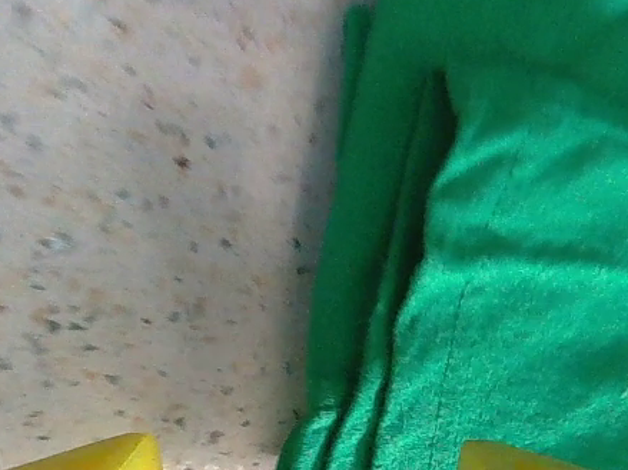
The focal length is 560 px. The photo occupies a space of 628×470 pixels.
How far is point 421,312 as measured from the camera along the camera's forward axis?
118mm

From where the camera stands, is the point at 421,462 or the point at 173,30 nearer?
the point at 173,30

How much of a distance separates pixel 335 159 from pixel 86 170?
48 mm

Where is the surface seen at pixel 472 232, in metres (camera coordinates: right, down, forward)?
(0.033, -0.001, 0.118)

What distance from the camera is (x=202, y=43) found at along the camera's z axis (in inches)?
4.12

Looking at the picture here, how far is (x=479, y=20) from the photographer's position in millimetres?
118

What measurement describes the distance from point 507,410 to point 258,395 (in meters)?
0.059

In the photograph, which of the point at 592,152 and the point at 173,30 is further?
the point at 592,152

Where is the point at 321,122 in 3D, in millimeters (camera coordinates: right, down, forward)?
(1, -22, 112)

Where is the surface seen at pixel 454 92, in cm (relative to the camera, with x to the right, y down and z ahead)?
(2.8, -2.9, 11.5)

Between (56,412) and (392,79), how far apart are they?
0.308 feet

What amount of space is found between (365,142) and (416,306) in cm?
3.6

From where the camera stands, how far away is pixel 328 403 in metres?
0.116

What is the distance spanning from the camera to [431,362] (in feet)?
0.397

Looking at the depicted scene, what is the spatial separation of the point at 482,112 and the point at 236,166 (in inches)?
2.01

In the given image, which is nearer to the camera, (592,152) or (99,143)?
(99,143)

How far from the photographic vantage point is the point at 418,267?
0.116m

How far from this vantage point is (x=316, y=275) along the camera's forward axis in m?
0.116

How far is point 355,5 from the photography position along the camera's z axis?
0.363 ft

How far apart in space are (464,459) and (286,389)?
0.042 metres

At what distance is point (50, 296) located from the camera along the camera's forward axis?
10.3cm
